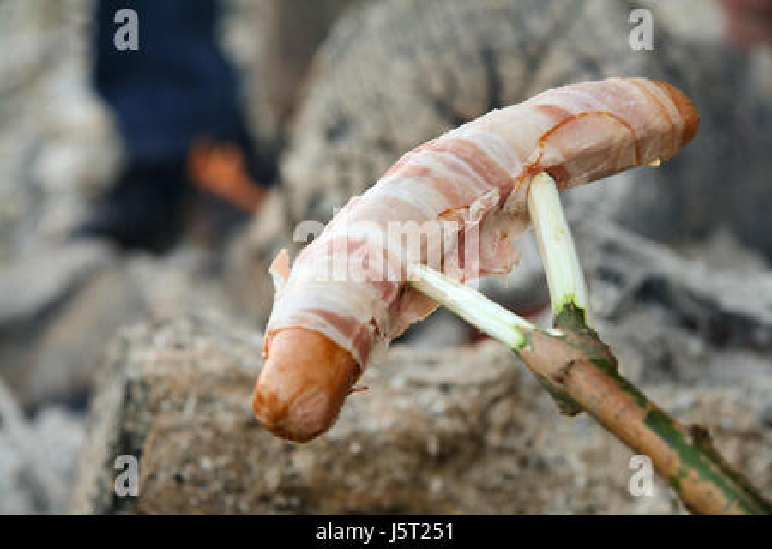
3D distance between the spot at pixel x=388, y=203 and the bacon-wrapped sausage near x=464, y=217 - 2 centimetres.
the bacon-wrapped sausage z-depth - 29 centimetres.
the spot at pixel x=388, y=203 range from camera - 28 centimetres.
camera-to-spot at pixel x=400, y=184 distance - 29 centimetres.
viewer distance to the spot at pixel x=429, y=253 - 28 centimetres.
